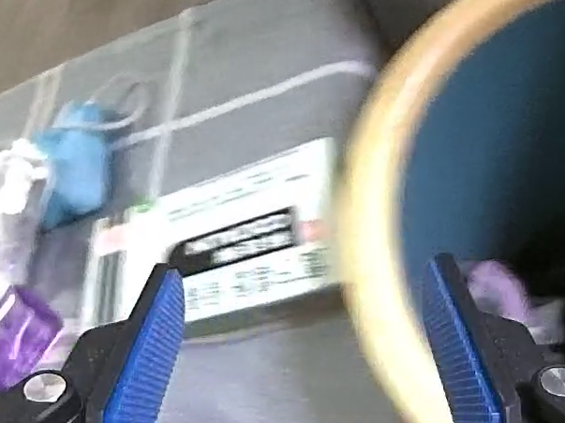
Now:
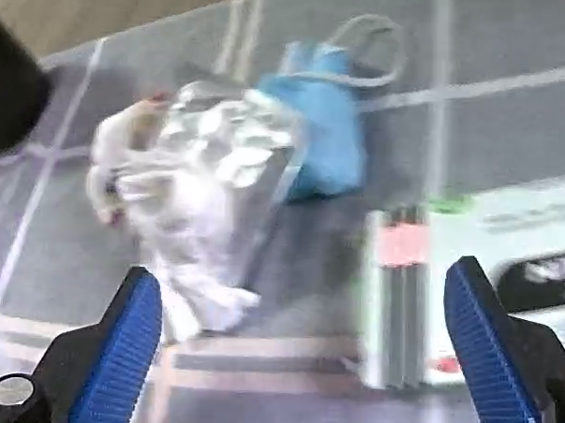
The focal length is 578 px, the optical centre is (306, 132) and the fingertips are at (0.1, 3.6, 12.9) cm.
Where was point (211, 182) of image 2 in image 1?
out of view
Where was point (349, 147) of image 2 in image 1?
[94, 176]
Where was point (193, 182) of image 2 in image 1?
out of view
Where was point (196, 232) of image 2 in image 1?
out of view
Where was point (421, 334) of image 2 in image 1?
[116, 303]
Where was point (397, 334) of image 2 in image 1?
[103, 306]
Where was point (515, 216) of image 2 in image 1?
[186, 208]
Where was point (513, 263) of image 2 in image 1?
[178, 243]
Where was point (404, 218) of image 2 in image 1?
[116, 220]
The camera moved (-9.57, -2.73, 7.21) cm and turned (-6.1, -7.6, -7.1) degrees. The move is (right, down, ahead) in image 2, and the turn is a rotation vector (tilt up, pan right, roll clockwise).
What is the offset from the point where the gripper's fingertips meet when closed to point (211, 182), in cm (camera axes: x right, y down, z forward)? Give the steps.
In image 1: out of view, so can't triangulate
Estimated depth ≈ 21.6 cm
Right of the camera = (x - centre x) · depth / focal length = (211 - 306) · 21.6 / 578 = -3.6 cm
Down from the camera = (y - centre y) · depth / focal length = (182 - 132) · 21.6 / 578 = 1.9 cm
Offset = (right, down, depth) - fingertips = (-3.6, 1.9, 21.6) - (0.1, 3.6, 12.9) = (-3.7, -1.7, 8.7) cm
Between the fingers? no
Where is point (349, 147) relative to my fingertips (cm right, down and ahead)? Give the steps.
In image 1: (94, 176)
Lens distortion: too large to triangulate
Estimated depth ≈ 24.7 cm
Right of the camera = (x - centre x) · depth / focal length = (349 - 306) · 24.7 / 578 = 1.8 cm
Down from the camera = (y - centre y) · depth / focal length = (147 - 132) · 24.7 / 578 = 0.6 cm
Offset = (right, down, depth) - fingertips = (1.8, 0.6, 24.7) - (0.1, 3.6, 12.9) = (1.7, -3.0, 11.8) cm
Between the fingers? no
